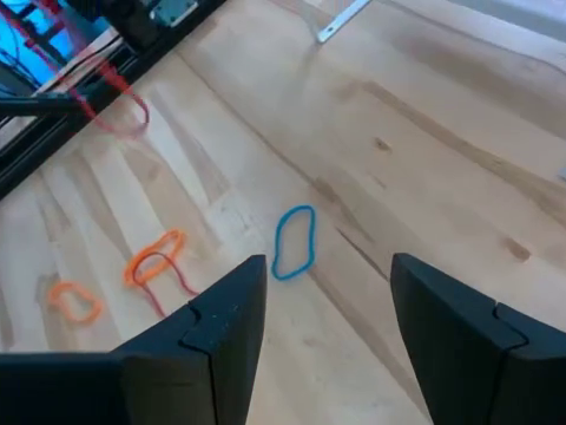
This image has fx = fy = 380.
Operator: Do you think pixel <257, 296> or pixel <540, 38> is closer to the camera?
Robot: Pixel <257, 296>
Operator: Work out whether pixel <230, 139> or pixel <488, 250> is the more distant one.
Robot: Pixel <230, 139>
Operator: How far is pixel <346, 244> from pixel <257, 296>?
Robot: ~0.242 m
Operator: How far off is pixel <25, 239> from pixel <488, 250>?
Robot: ~0.534 m
